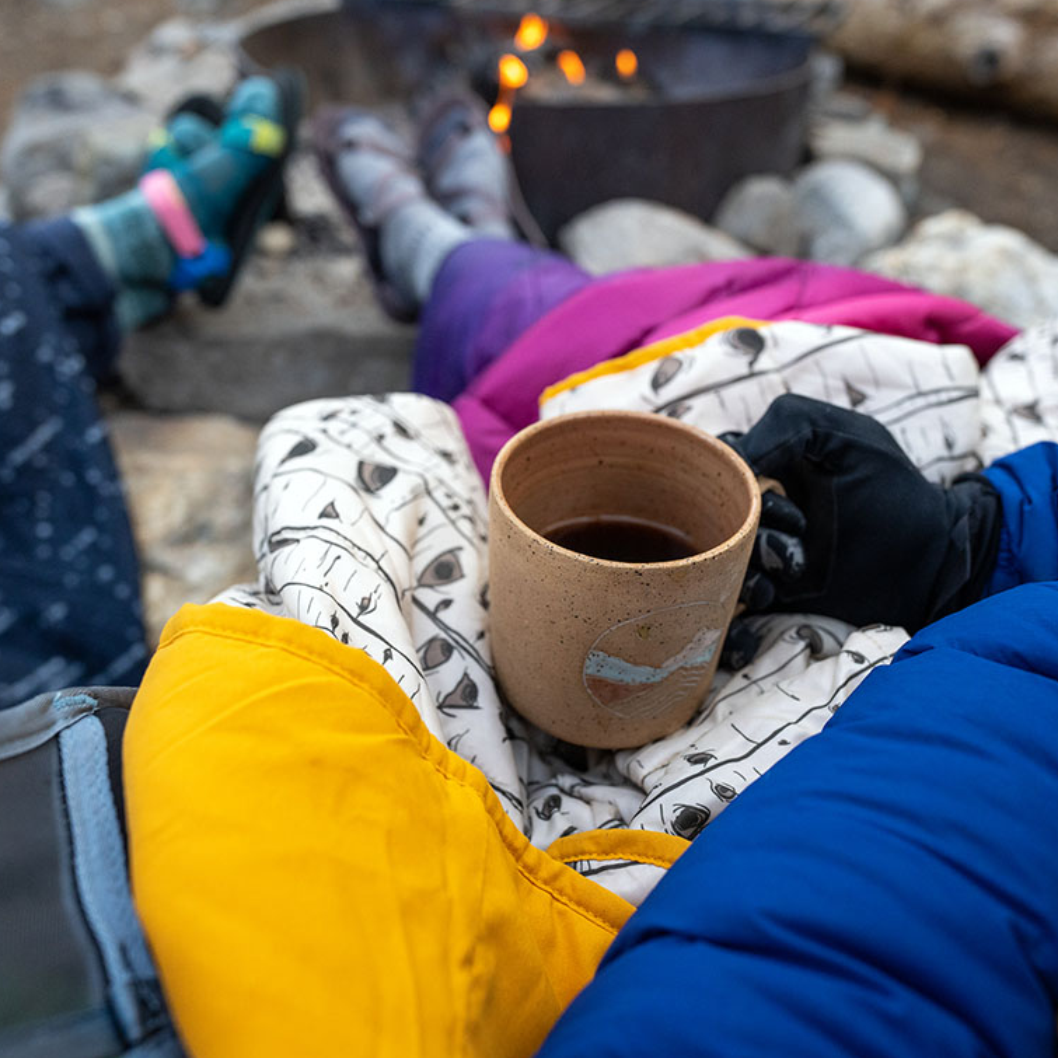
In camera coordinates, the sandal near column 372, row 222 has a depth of 939mm.
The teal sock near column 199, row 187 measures 81mm across.
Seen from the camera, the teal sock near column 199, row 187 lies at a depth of 929mm.
